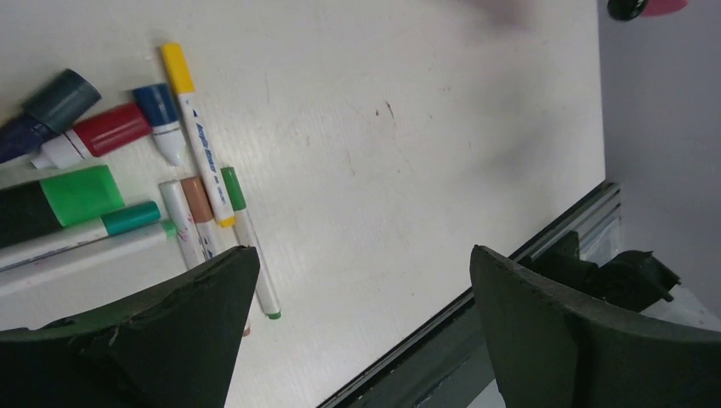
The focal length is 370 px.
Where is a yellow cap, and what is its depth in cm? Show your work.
Position in the image: (171, 50)
Edge pixels: (169, 44), (185, 93)
Apparent span = √((185 - 169)² + (93 - 44)²) = 52 px
Actual span ≈ 3.0 cm
Distance from the camera = focal length · actual span / apparent span = 370 · 3.0 / 52 = 21.3 cm
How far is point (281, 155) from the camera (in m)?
0.287
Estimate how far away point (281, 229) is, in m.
0.293
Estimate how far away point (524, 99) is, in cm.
49.4
